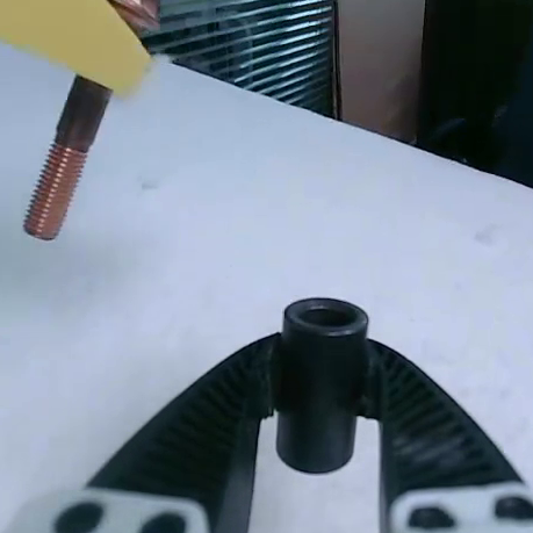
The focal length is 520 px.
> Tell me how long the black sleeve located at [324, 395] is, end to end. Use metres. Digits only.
0.041
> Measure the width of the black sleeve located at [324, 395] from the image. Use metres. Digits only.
0.022
